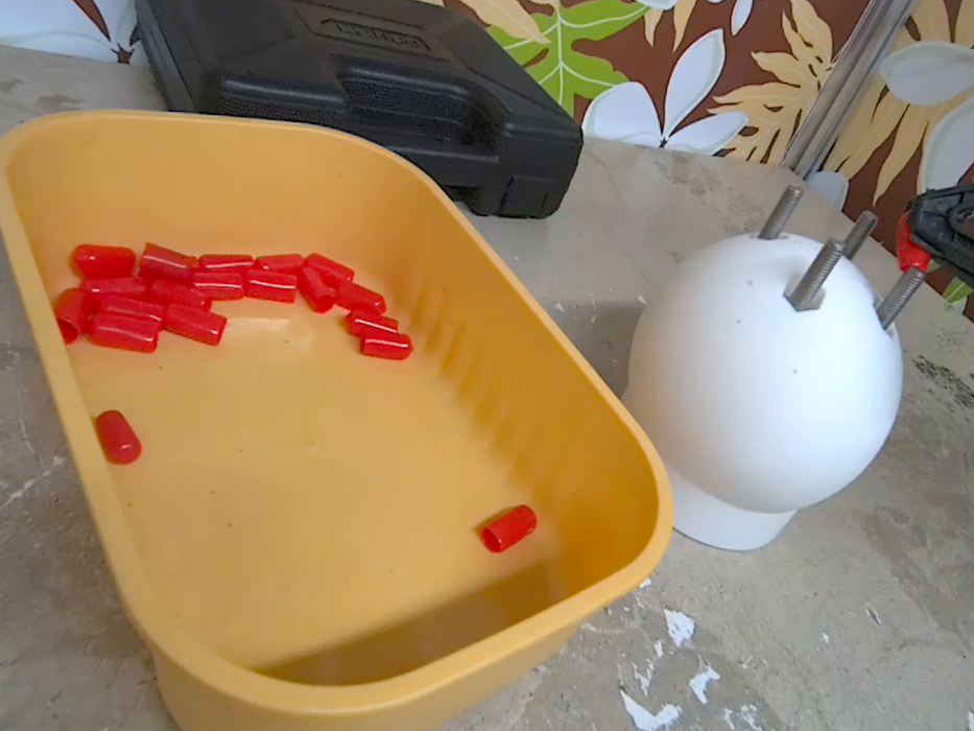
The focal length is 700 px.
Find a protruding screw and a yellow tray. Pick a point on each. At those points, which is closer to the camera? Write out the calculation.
Protruding screw: at (808, 288), depth: about 27.1 cm
Yellow tray: at (328, 610), depth: about 22.9 cm
Depths: 22.9 < 27.1
Answer: yellow tray
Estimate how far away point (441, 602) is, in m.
0.246
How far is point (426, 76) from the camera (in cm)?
41.8
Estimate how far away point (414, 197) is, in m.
0.322
